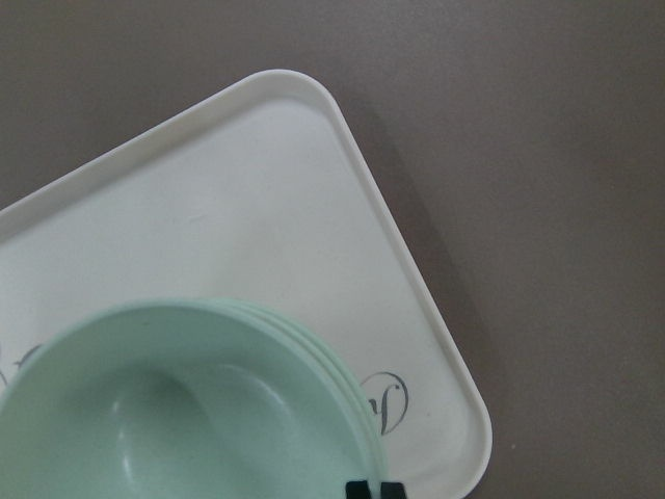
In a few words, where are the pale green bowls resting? On the white tray
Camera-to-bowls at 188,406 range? 0.217 m
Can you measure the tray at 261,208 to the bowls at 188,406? 0.100 m
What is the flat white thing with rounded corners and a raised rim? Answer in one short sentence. It is a serving tray.
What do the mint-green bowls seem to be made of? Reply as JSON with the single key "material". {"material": "plastic"}
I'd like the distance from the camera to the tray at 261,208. 0.244 m
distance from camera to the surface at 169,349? 0.210 m
